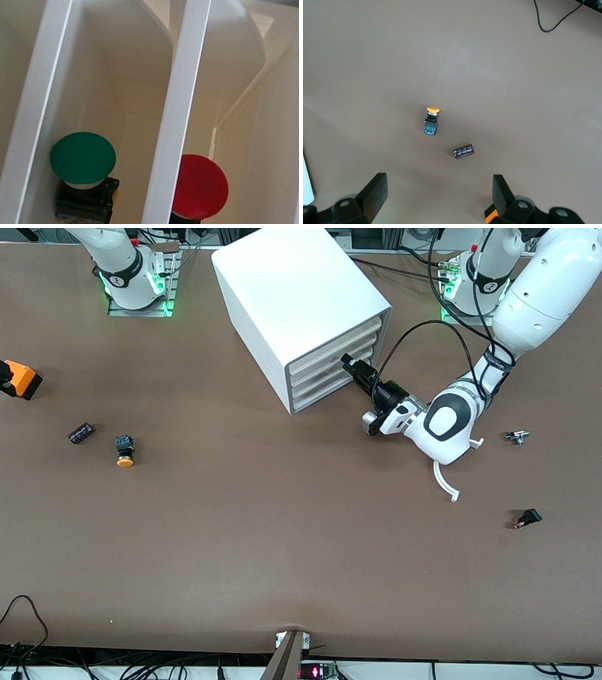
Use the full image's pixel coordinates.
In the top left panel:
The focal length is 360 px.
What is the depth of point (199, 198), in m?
0.186
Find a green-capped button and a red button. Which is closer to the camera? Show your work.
Green-capped button: pixel (83, 160), depth ~ 21.0 cm
Red button: pixel (199, 186), depth ~ 18.8 cm
Compare the depths: 18.8 < 21.0
Answer: red button
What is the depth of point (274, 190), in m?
0.187
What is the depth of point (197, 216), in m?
0.184
